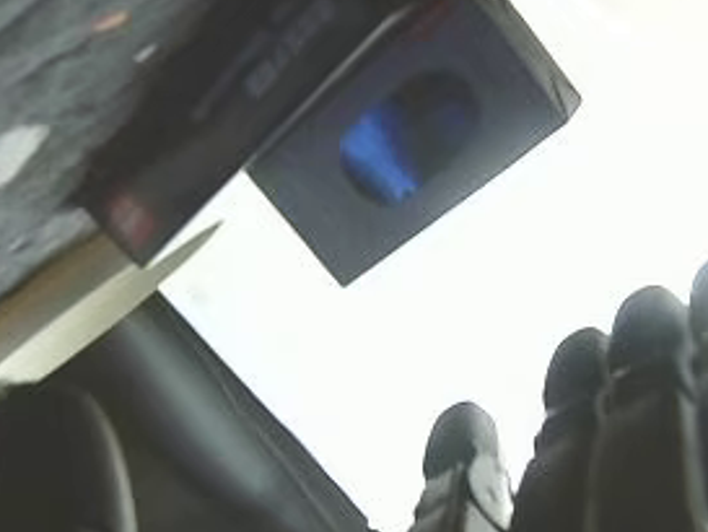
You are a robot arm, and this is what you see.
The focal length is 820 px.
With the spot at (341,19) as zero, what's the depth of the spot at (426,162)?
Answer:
3.8 cm
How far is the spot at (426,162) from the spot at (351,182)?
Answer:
2.7 cm
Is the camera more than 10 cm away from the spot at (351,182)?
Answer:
yes
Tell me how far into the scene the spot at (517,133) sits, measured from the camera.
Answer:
24.4 cm
